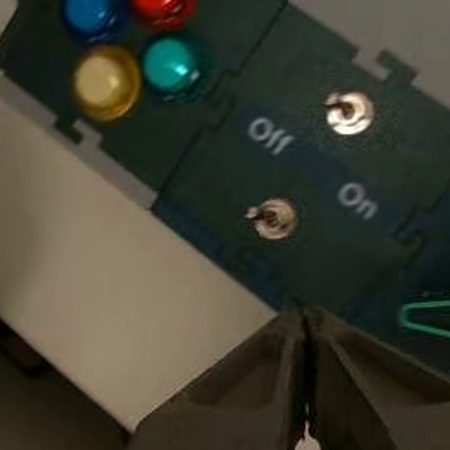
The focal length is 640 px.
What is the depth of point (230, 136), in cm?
27.5
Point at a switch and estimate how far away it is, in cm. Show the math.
Pixel: (277, 219)
Edge pixels: (249, 219), (297, 219)
Size in the image = 297 - 249 = 48 px
True size: about 2.1 cm
Depth = focal length * true size / size in the image = 640 * 2.1 / 48 = 28.0 cm
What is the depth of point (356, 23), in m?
0.260
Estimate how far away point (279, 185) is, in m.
0.271
